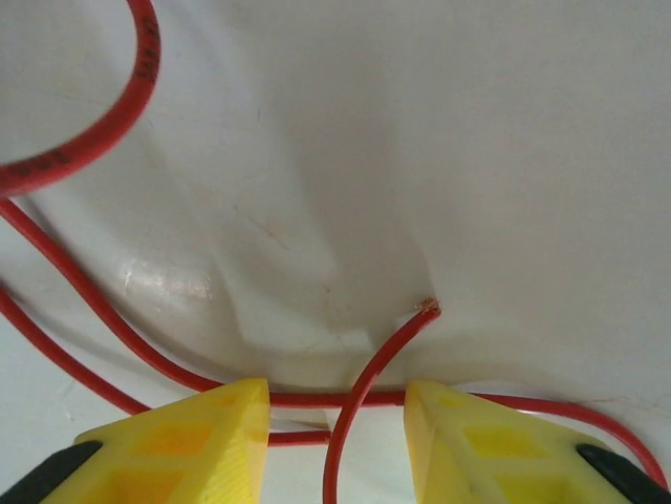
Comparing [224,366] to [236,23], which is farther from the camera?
[224,366]

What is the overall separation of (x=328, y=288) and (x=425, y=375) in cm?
3.0

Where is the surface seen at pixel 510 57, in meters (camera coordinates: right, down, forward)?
(0.029, -0.032, 0.068)

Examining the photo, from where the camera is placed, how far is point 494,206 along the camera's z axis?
0.077 m

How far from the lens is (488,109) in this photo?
0.071 m

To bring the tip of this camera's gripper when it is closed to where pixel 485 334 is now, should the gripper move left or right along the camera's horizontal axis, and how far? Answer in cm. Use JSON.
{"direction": "right", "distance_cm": 3.1}

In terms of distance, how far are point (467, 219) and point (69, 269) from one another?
0.082 m

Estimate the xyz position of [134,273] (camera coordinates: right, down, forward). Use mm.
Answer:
(-42, 5, 87)

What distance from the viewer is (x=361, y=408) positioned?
3.82 inches

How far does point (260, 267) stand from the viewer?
0.085 metres

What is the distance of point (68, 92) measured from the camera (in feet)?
0.243

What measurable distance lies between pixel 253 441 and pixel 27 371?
0.062m

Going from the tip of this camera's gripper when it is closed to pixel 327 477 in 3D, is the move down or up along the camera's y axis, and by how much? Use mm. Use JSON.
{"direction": "down", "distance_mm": 22}

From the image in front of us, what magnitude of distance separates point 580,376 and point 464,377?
0.025m

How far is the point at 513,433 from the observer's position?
71 millimetres

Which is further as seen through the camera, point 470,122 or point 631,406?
point 631,406

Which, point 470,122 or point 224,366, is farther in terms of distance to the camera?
point 224,366

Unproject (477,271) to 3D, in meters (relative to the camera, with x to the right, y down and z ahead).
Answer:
(0.029, 0.004, 0.082)

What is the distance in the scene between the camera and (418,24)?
0.067 meters

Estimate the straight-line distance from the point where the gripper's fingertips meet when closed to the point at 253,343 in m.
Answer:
0.023

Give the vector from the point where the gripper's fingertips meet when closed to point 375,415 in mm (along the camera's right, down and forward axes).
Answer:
(9, 5, 3)

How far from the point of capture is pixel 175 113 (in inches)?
2.93

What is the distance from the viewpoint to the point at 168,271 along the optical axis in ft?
0.282

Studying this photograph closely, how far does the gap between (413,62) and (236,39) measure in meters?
0.030

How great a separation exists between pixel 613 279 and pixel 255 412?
0.076m
